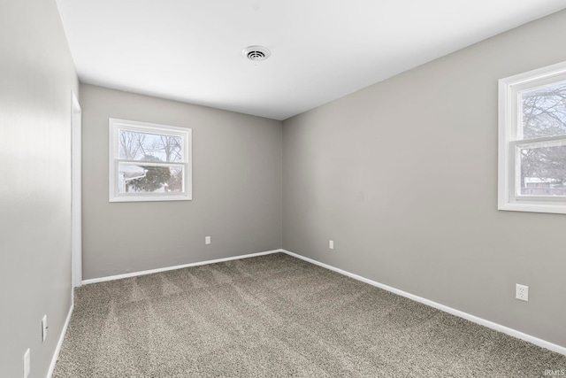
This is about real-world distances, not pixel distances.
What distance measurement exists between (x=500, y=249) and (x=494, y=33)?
5.74 ft

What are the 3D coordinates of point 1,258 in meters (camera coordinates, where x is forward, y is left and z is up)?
(1.01, 1.03, -0.26)

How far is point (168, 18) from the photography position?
2045 millimetres

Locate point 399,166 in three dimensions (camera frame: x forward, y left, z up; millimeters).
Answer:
(3027, -1277, 243)

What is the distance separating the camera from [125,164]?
3621mm

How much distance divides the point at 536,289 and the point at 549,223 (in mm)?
506

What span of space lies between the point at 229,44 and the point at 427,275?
9.49 ft

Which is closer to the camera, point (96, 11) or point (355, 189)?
point (96, 11)

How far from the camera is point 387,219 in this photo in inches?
124

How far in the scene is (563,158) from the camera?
6.61 ft

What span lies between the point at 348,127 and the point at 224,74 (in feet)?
5.58

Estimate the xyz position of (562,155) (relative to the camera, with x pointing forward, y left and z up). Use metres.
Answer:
(2.02, -2.05, 0.25)

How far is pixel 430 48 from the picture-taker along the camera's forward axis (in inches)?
97.4

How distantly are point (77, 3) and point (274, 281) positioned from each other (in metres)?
3.15

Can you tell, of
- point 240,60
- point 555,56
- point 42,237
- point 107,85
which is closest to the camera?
point 42,237

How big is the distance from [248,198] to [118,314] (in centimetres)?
250

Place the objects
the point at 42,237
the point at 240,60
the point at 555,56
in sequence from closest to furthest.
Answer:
the point at 42,237
the point at 555,56
the point at 240,60

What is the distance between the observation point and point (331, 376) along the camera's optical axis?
173 cm

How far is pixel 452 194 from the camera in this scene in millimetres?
2559

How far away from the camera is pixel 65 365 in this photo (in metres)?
1.83

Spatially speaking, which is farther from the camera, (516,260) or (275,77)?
(275,77)

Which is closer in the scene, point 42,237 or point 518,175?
point 42,237

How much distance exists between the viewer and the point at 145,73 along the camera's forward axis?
9.86 ft
